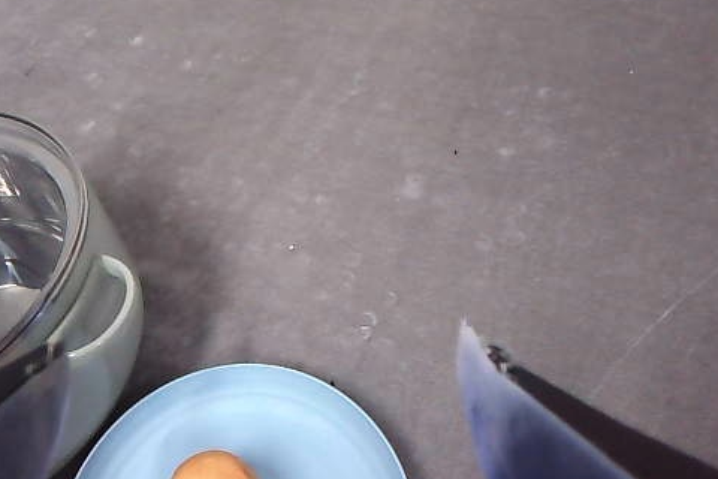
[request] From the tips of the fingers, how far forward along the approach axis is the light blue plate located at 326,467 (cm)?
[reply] 21.0
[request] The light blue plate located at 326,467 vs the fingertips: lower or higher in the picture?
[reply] lower
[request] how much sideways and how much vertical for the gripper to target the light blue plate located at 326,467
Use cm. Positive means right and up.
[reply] (3.6, -20.9)
